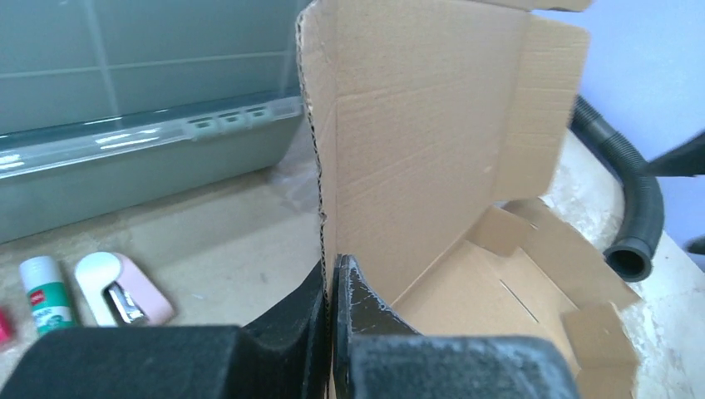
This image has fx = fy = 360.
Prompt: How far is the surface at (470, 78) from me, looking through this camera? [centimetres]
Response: About 22.8 centimetres

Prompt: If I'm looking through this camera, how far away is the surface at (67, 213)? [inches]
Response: About 10.0 inches

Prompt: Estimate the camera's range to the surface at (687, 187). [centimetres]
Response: About 60.4 centimetres

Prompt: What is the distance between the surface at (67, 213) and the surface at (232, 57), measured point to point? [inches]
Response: About 6.5 inches

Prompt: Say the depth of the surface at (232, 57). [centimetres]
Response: About 22.4 centimetres

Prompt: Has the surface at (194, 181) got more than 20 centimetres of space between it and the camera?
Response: Yes

